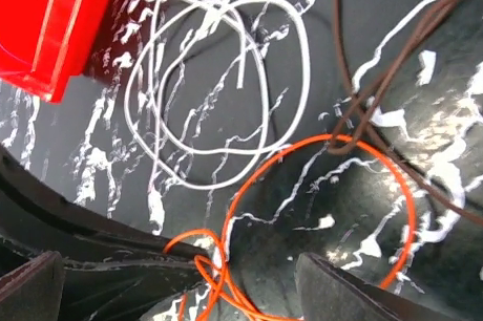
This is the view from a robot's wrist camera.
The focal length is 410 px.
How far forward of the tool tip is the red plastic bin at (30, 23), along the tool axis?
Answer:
260 millimeters
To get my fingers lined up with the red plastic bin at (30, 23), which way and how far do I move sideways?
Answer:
left 127 millimeters
